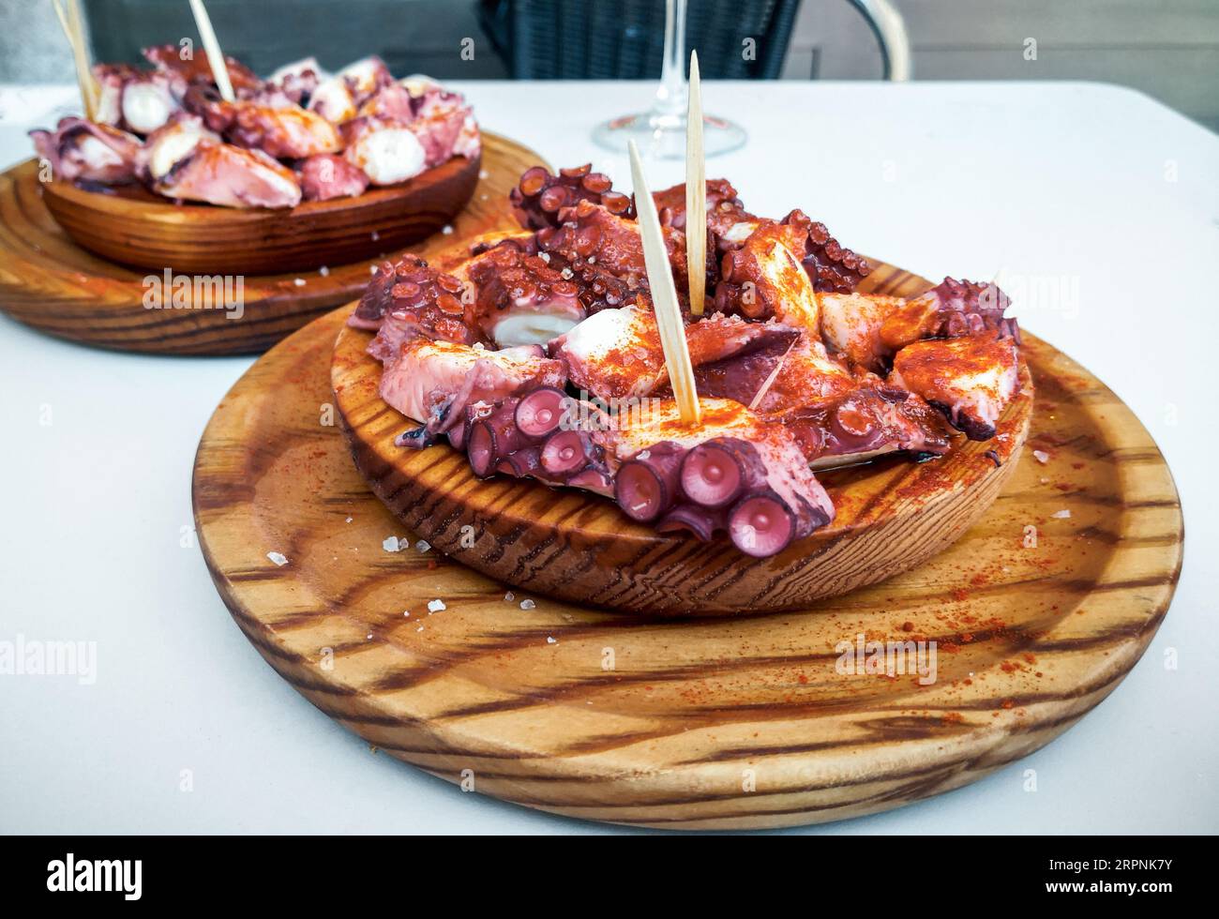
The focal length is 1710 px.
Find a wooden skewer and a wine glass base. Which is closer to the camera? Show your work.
Wooden skewer: pixel (665, 296), depth ≈ 40.3 cm
Wine glass base: pixel (667, 135), depth ≈ 78.6 cm
Depths: 40.3 < 78.6
Closer: wooden skewer
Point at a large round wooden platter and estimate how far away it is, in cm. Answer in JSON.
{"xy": [699, 670], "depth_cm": 40.4}
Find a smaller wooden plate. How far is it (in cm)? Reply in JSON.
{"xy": [653, 560], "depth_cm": 40.3}
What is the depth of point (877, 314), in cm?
47.6
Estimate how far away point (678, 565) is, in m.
0.403
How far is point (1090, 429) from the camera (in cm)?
49.4
